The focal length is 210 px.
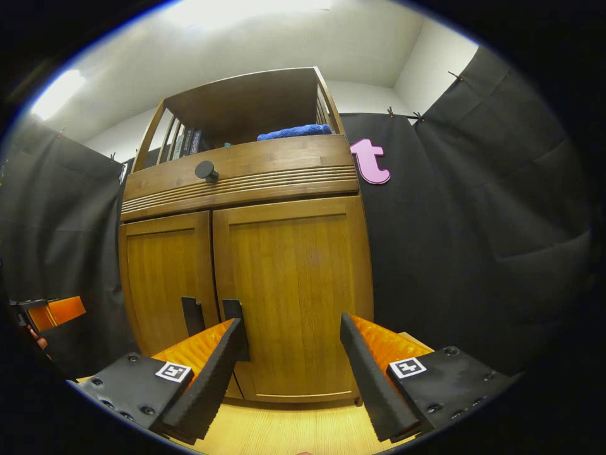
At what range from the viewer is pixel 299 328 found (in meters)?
0.318

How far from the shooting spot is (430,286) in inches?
32.00

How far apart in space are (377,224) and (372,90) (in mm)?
1664

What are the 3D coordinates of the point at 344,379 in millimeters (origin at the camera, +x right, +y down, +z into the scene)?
(95, 351, 296)

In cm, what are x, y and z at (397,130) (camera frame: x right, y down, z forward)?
(58.4, -66.6, 100.1)

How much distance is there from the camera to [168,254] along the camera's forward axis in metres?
0.349

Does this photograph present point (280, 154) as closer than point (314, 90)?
Yes

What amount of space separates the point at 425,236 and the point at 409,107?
4.931 ft

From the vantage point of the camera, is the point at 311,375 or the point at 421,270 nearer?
the point at 311,375

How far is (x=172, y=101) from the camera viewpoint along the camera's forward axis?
533 millimetres

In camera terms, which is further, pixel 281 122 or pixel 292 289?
pixel 281 122

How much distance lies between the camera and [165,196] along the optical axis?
1.227ft

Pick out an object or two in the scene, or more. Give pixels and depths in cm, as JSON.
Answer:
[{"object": "round dark knob", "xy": [206, 170], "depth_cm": 34.4}, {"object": "blue cloth", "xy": [292, 132], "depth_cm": 43.2}]

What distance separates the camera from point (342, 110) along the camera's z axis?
1265mm

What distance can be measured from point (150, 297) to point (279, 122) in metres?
0.871

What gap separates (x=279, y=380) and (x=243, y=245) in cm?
33.2

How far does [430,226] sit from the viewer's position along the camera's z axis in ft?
2.856

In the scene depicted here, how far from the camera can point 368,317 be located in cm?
31.1
